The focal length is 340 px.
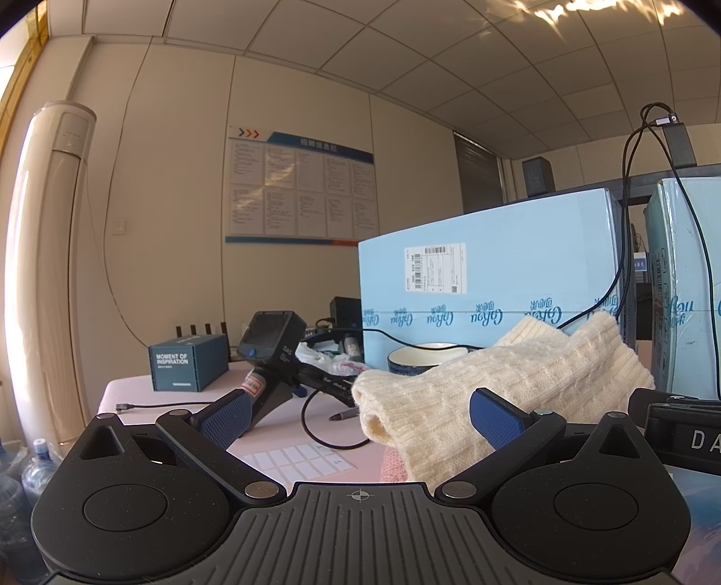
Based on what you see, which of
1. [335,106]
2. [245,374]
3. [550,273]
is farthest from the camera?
[335,106]

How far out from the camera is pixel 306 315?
7.292 ft

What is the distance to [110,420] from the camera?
0.265 feet

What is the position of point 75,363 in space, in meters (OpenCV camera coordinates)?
(-1.519, 0.282, 1.283)

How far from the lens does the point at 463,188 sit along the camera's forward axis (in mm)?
3381

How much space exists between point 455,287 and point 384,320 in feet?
0.585

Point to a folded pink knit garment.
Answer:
(394, 465)

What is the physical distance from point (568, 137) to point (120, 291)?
4599 millimetres

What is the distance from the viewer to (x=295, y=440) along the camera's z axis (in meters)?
0.385

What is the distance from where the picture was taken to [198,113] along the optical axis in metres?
1.710

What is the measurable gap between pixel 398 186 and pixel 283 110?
3.878ft

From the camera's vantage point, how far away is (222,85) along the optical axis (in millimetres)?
1788

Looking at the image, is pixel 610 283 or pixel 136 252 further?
pixel 136 252

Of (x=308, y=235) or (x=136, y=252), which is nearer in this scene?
(x=136, y=252)

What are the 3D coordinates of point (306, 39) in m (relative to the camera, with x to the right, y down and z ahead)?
(-0.394, -1.909, 1.775)

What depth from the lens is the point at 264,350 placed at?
427 mm

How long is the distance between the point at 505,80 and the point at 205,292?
292.8 centimetres

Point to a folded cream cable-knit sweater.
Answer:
[504, 386]

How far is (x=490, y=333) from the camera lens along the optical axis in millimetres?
453
